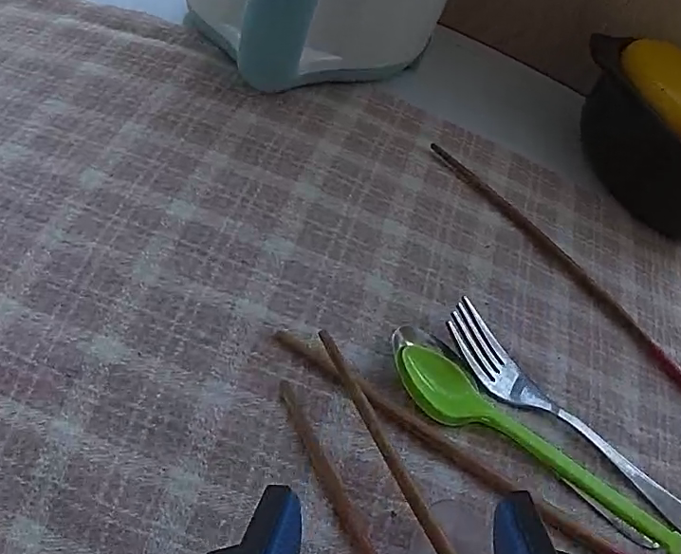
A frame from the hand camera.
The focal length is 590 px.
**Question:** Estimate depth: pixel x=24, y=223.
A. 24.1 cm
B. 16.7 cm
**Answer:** A

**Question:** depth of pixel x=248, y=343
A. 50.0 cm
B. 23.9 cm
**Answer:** B

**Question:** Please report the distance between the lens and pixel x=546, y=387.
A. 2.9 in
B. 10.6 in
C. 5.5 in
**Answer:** B

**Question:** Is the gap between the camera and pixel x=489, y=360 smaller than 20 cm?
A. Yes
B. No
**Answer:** B

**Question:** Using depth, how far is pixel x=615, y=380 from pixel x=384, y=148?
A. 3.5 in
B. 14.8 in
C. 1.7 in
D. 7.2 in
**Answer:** D

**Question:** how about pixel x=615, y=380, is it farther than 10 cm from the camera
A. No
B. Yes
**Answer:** B

